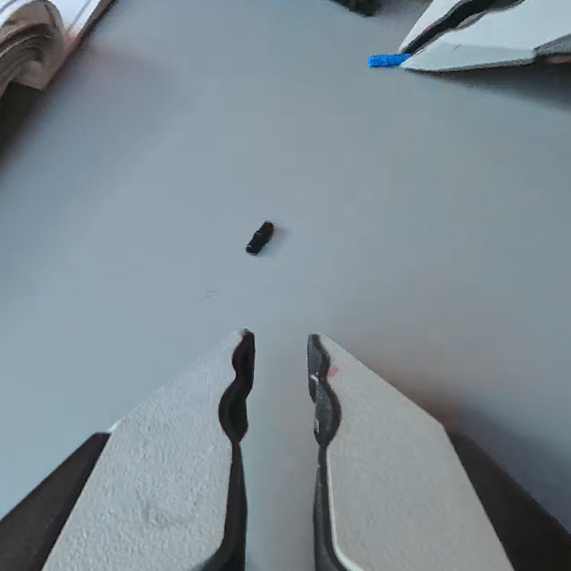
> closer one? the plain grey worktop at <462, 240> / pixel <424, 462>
Pixel <424, 462>.
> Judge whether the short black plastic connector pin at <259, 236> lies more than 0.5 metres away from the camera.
No.
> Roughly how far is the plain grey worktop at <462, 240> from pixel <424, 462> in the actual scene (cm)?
16.1 centimetres.
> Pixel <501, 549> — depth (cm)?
6.7 centimetres.
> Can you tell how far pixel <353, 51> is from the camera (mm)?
298 millimetres.
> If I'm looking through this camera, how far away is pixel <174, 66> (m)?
0.277 metres.
